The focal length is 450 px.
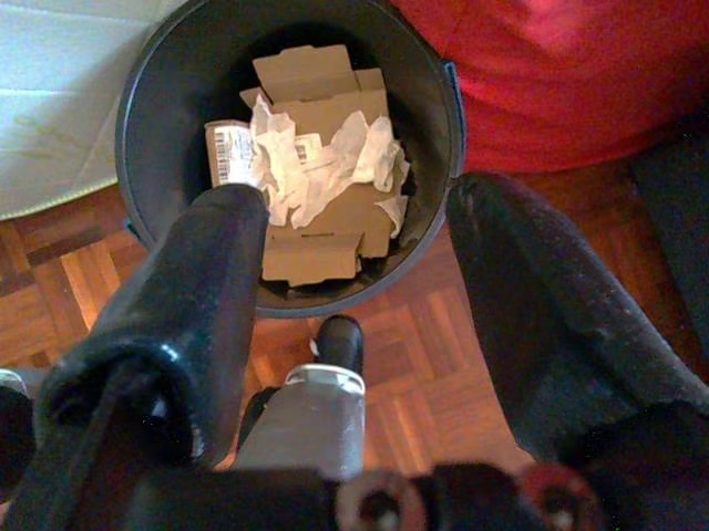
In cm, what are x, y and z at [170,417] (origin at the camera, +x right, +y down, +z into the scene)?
(-2.6, 2.2, 6.2)

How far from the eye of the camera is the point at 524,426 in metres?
0.068

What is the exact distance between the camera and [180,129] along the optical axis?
45.3 centimetres

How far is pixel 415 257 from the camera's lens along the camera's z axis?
1.317 feet

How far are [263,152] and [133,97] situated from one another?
149 millimetres

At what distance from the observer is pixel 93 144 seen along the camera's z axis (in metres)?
0.522

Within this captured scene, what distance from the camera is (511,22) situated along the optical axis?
29.3 centimetres

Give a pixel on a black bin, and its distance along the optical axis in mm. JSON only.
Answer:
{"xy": [290, 155], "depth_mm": 504}

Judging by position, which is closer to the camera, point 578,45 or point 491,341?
point 491,341

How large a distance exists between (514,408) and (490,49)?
317 mm

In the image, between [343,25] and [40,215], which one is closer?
[343,25]

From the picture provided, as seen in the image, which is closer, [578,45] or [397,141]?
[578,45]

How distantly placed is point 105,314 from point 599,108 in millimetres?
478

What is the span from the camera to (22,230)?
0.678m

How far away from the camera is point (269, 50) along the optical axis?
0.442 m

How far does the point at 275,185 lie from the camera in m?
0.509

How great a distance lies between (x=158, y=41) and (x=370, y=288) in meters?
0.283

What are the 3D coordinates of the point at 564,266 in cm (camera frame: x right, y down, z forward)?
(2.9, 0.1, 6.2)
